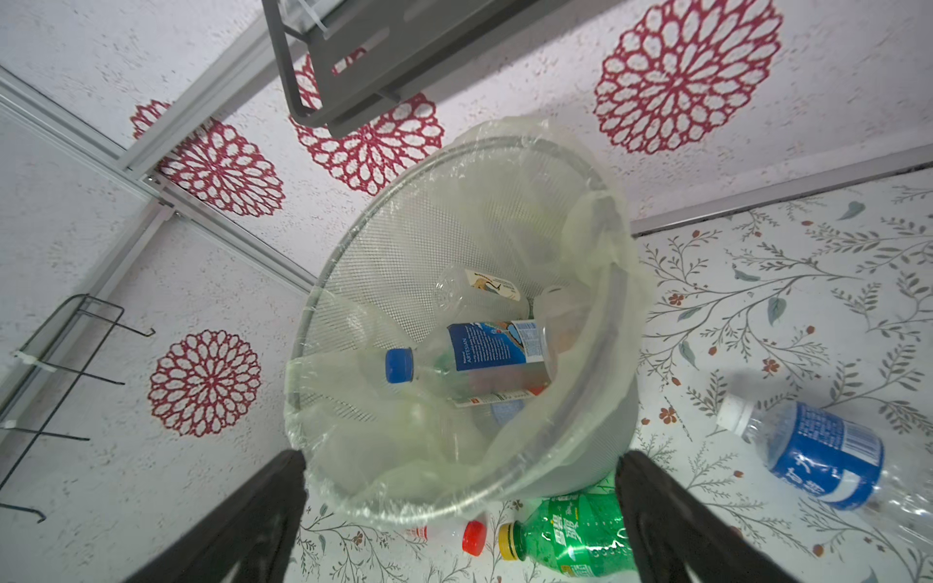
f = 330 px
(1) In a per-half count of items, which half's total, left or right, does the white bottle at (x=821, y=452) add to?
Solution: Right
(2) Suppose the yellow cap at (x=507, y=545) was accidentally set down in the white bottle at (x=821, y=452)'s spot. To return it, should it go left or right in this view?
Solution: Left
